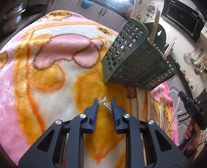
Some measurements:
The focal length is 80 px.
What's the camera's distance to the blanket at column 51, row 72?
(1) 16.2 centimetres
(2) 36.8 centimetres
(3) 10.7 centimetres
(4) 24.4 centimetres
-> 3
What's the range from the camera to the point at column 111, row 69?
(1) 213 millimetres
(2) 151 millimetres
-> 2
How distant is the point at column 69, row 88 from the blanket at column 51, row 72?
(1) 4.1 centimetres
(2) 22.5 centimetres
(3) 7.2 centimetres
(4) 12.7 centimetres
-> 1
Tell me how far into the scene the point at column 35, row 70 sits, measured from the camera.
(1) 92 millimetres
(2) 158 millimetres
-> 1
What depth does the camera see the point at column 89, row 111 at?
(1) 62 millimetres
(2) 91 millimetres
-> 2
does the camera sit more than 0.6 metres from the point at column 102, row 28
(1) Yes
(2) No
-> 2
